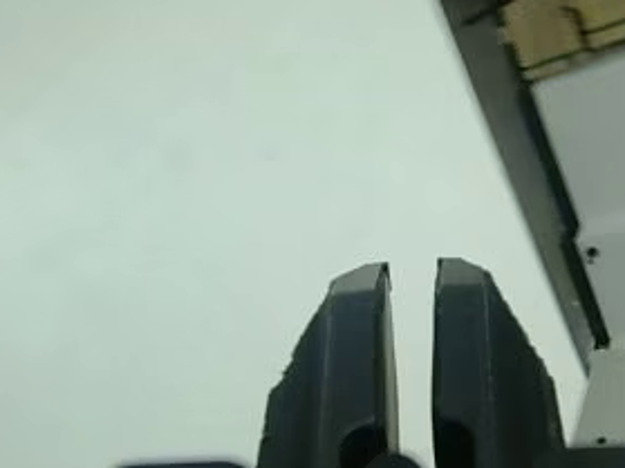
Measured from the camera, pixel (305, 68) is 38 centimeters away.
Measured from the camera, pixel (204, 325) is 29 centimeters away.
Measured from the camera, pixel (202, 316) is 29 centimeters away.
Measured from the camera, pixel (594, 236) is 263 centimeters away.
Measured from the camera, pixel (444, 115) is 50 centimeters away.
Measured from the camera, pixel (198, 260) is 30 centimeters away.
